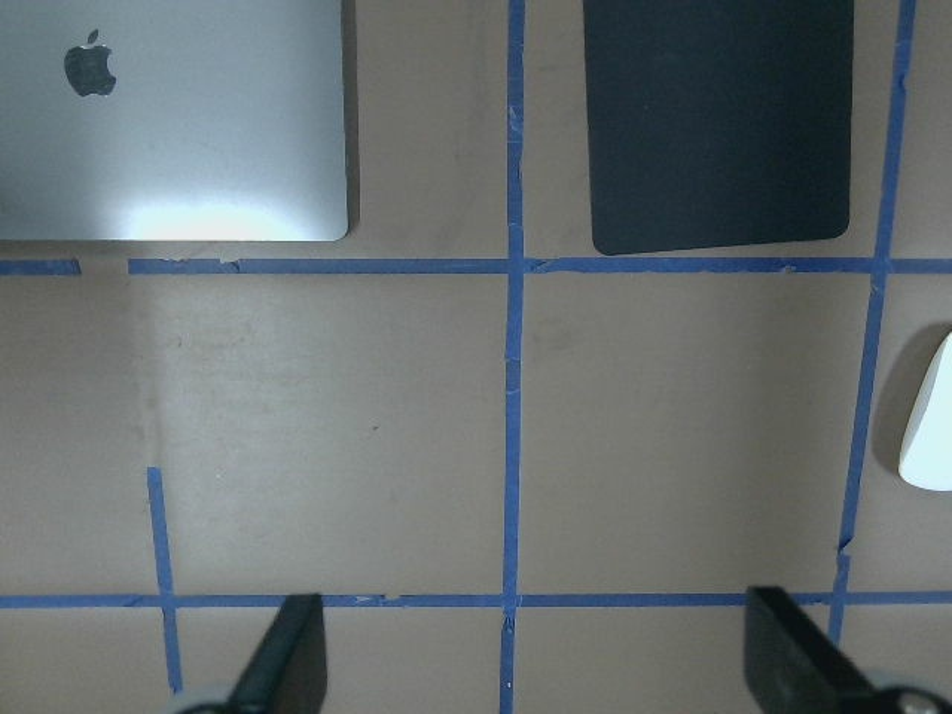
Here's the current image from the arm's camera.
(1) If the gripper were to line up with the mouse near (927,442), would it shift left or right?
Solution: right
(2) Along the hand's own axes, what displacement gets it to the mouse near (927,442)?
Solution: right 29.1 centimetres, down 2.8 centimetres, forward 30.3 centimetres
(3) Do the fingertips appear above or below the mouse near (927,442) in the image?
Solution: below
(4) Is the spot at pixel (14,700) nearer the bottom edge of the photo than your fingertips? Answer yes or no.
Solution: yes
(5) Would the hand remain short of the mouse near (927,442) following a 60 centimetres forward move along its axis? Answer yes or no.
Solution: no
